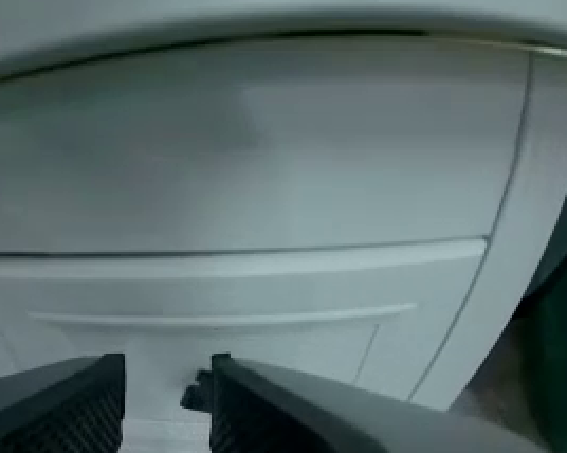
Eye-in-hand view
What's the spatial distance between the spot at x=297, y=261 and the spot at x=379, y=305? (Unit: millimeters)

59 millimeters.

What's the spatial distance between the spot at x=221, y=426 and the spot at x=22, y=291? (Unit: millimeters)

137 millimeters.

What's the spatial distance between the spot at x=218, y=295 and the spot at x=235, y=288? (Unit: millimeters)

10 millimeters.

